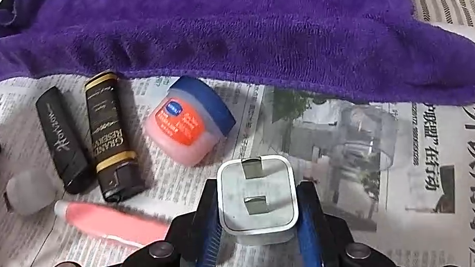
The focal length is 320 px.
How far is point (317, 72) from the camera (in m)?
0.147
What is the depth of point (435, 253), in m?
0.108
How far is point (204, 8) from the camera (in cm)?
19.9
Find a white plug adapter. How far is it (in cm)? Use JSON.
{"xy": [257, 206], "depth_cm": 10.5}
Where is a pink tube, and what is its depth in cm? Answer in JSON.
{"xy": [109, 220], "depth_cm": 12.6}
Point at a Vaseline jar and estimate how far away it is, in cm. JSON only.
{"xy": [188, 127], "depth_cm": 13.7}
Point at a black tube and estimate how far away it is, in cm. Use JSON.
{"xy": [63, 145], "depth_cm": 15.0}
